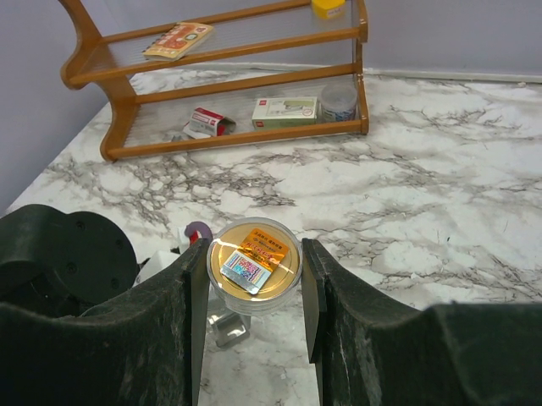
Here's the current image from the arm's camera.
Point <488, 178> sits 46.1 centimetres from the camera.
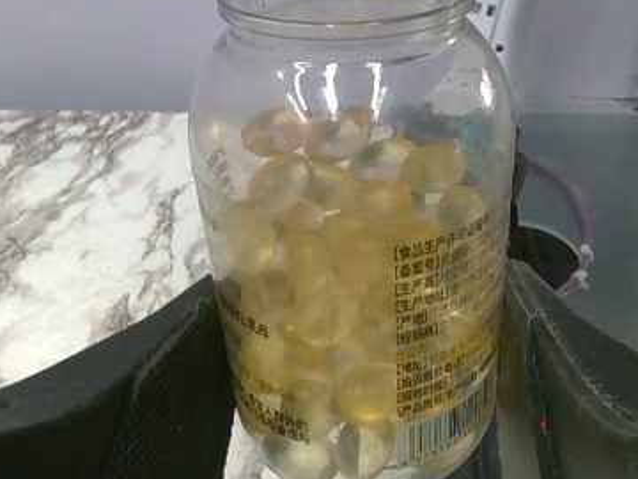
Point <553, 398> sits 8.5 centimetres from the camera.
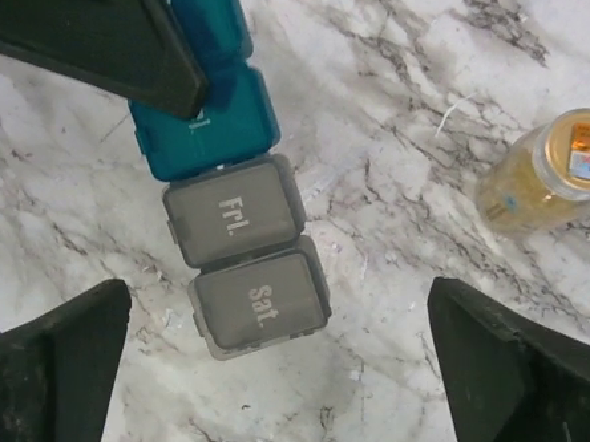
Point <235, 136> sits 15.3 centimetres from the camera.
